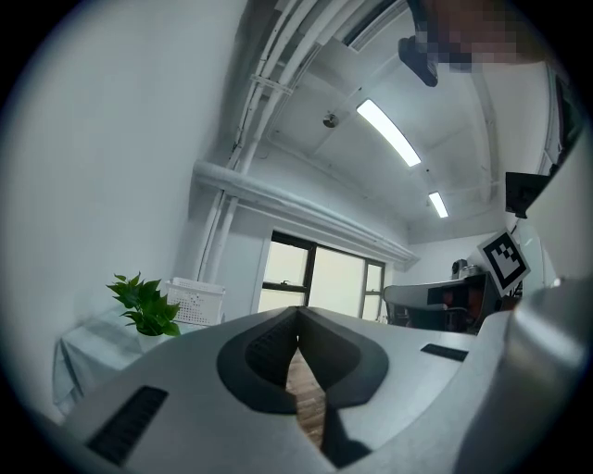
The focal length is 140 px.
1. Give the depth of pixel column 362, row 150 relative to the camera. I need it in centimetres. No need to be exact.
Approx. 212 cm
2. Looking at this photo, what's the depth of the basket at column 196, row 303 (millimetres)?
Approx. 673 mm
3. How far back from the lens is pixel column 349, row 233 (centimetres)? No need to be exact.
Approx. 244 cm
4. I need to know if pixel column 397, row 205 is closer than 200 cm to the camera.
No
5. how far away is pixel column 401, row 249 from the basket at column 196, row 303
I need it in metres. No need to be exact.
Approx. 3.92 m
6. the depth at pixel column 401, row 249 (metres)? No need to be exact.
Approx. 2.96 m
